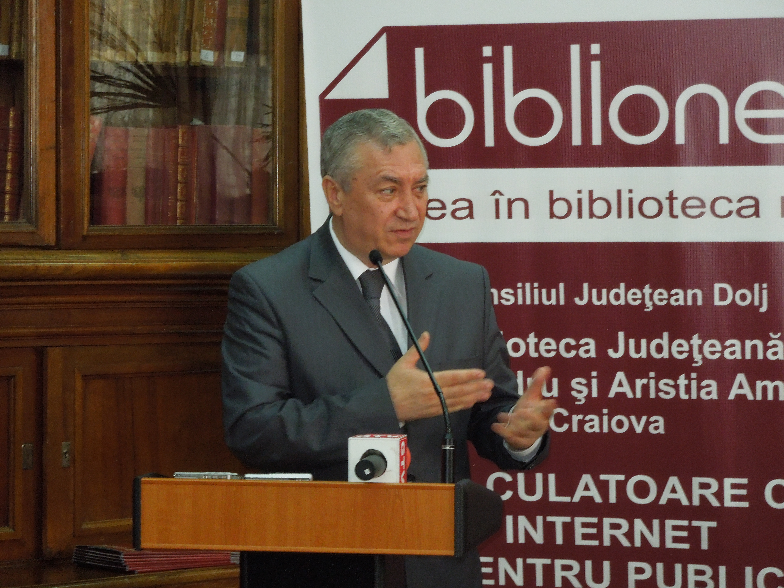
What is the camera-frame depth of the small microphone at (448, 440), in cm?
456.0
